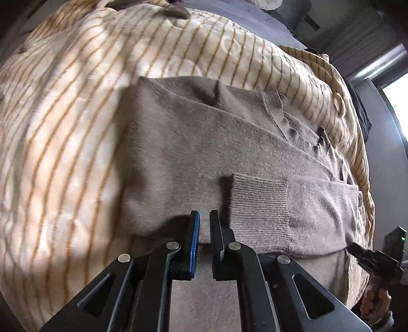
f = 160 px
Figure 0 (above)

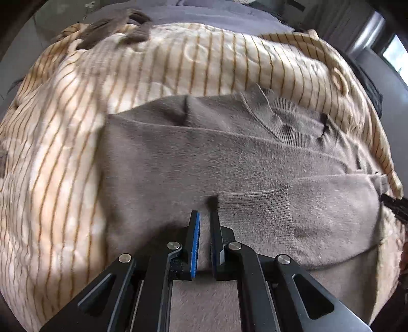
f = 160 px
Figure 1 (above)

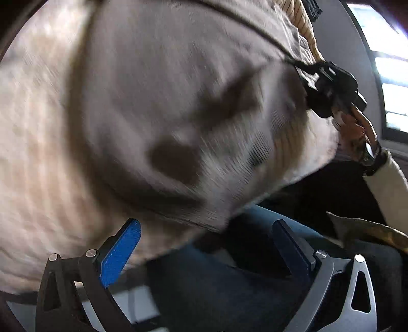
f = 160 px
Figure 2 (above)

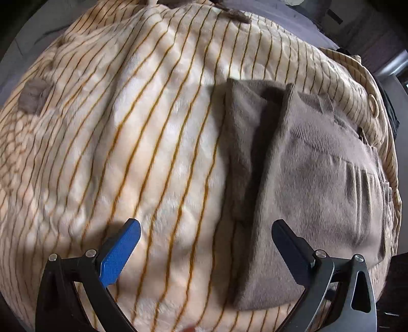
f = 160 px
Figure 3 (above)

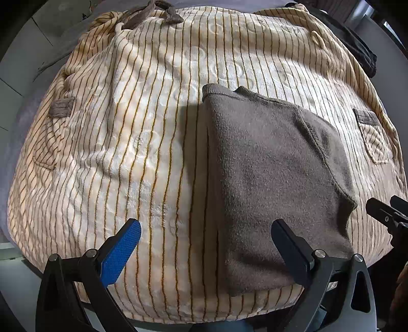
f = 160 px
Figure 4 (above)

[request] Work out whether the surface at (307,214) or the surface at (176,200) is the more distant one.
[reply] the surface at (176,200)
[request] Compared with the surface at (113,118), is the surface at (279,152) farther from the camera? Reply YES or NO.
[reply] NO
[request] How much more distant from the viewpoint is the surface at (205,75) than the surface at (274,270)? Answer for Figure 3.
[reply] 4.3 centimeters
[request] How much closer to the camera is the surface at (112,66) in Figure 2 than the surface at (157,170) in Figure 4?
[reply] 12.7 centimeters
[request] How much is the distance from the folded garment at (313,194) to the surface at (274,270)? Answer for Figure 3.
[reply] 9.9 centimeters
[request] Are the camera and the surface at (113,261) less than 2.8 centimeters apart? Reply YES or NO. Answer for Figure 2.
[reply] NO
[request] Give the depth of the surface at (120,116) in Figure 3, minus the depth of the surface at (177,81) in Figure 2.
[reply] -2.1 centimeters
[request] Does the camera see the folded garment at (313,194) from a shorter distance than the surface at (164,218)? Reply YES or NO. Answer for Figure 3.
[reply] NO
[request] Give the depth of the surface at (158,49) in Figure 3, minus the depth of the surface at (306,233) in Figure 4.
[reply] -2.9 centimeters
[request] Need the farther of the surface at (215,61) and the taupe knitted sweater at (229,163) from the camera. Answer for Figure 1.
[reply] the surface at (215,61)
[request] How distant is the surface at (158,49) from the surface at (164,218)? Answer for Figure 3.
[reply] 19.1 centimeters
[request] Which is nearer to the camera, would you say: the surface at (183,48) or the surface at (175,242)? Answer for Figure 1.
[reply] the surface at (175,242)
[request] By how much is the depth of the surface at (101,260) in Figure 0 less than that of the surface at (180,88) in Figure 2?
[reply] 4.4 centimeters
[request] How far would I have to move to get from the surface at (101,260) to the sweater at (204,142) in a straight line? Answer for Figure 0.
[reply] 15.6 centimeters
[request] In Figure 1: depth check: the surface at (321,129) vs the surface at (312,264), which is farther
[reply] the surface at (321,129)
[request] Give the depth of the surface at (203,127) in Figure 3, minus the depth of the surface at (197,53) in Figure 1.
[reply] -2.9 centimeters
